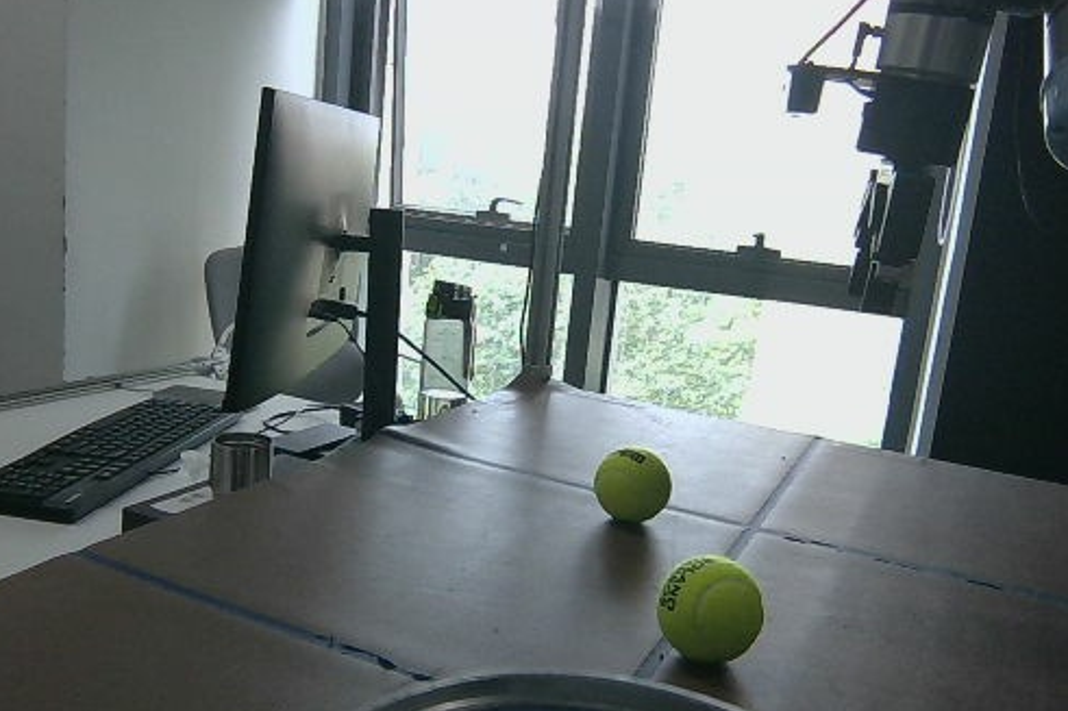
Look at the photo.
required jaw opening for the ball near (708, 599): 0.06 m
